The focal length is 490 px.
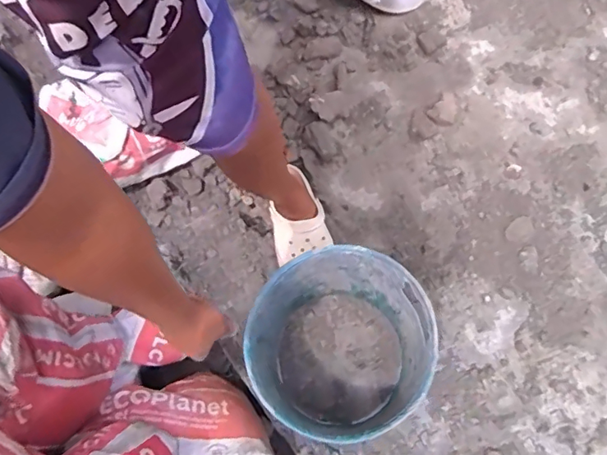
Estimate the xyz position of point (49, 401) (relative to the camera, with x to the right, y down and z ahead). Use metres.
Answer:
(-0.414, 0.284, 0.803)

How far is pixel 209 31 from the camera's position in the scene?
542mm

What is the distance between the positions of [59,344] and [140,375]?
255mm

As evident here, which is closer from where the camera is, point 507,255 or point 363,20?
point 507,255

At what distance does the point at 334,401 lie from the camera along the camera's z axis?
1.047 m

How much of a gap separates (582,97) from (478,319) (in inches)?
24.22

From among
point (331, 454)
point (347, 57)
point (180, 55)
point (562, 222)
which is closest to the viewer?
point (180, 55)

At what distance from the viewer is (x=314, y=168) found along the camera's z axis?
116.8 cm

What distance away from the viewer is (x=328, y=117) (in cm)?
116.7

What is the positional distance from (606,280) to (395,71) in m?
0.698

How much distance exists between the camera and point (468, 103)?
120.0 cm

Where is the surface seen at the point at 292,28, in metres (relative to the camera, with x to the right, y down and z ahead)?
(-0.027, -0.514, 1.290)

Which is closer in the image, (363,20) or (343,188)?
(343,188)

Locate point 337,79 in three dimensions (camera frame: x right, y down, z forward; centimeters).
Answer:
(8.7, -37.0, 124.1)

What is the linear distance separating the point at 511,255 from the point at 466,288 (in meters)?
0.125

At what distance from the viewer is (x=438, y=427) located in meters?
1.007

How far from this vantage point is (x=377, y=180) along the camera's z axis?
117.0cm

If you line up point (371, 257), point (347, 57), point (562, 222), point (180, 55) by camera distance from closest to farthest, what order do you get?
1. point (180, 55)
2. point (371, 257)
3. point (562, 222)
4. point (347, 57)

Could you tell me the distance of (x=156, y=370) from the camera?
1022 millimetres

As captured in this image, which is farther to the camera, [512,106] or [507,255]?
[512,106]

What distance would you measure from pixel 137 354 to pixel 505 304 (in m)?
0.775

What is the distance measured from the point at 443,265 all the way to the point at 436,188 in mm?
185

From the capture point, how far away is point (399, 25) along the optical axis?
127.8 cm
